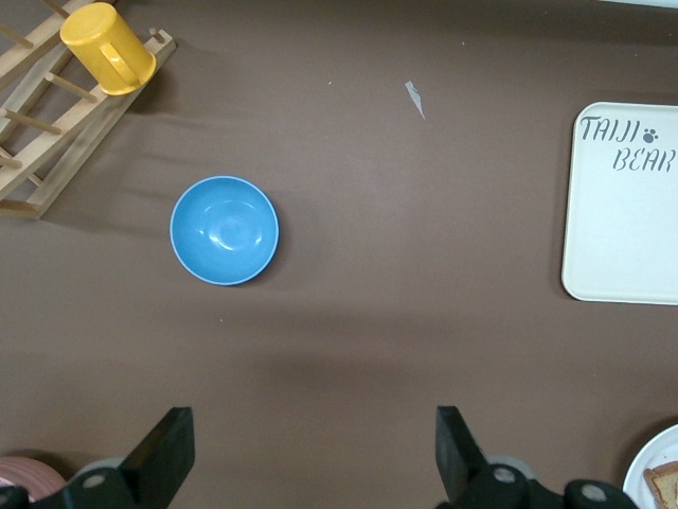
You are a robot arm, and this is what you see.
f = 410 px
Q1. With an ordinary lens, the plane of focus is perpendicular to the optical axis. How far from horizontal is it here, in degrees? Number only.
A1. 3

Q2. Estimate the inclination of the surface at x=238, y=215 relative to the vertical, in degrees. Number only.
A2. 79

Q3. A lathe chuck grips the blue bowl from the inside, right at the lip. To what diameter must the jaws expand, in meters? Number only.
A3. 0.121

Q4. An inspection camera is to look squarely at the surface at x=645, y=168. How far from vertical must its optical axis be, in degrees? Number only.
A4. 1

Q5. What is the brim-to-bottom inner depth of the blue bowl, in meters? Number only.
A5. 0.034

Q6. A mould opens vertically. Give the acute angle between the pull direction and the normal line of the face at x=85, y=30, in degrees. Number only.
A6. 19

